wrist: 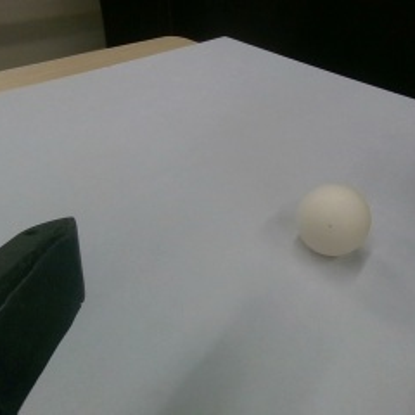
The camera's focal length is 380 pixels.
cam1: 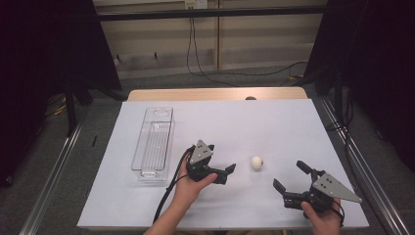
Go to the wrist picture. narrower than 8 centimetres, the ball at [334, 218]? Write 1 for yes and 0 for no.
1
